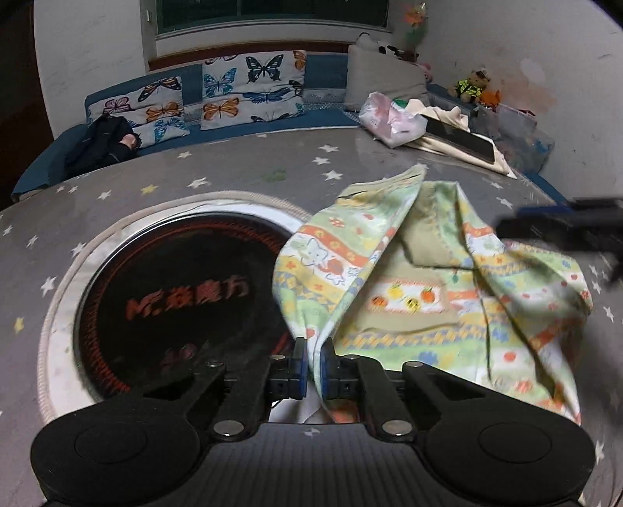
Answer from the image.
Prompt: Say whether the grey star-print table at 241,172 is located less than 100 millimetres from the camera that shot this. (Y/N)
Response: N

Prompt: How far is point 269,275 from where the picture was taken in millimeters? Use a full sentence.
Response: Relative to the camera, point 269,275 sits at a depth of 253 millimetres.

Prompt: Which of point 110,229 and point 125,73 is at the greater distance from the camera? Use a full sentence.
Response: Depth comparison of point 110,229 and point 125,73: the farther is point 125,73.

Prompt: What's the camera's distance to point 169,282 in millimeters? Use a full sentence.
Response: Seen from the camera, point 169,282 lies at a depth of 241 millimetres.

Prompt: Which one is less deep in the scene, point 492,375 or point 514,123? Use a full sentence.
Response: Of point 492,375 and point 514,123, the lower depth value goes to point 492,375.

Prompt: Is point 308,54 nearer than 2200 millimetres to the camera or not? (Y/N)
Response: Y

